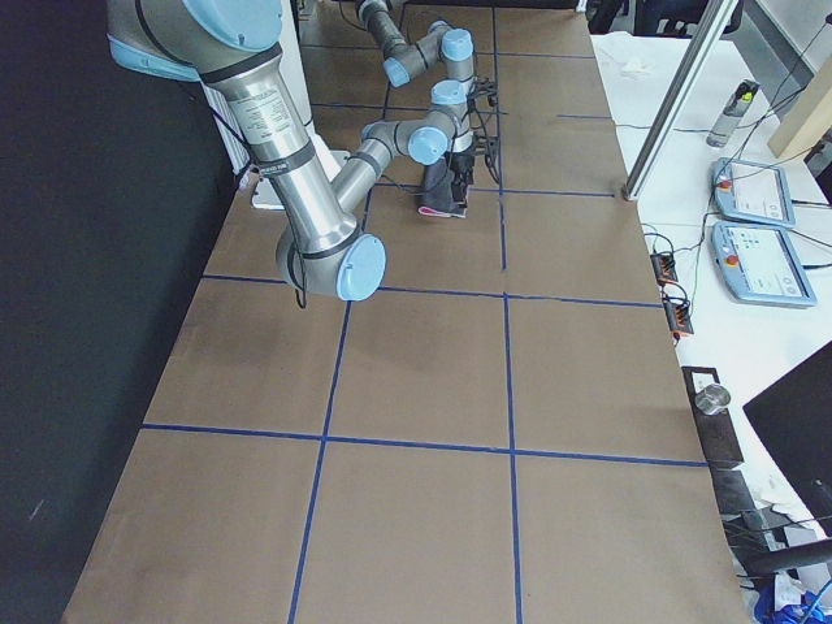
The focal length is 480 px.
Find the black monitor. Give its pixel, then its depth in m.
(792, 415), 0.884 m
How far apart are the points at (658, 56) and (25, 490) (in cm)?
262.9
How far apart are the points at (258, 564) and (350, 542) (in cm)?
17.2
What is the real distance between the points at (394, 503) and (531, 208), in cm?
91.9
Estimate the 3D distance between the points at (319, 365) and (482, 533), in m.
0.507
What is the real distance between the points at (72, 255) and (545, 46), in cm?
187.5
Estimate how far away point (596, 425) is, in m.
1.046
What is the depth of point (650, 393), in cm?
108.8
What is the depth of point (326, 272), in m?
0.803
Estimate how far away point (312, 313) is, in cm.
121.2
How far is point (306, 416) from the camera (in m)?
1.057
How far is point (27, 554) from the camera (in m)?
0.865
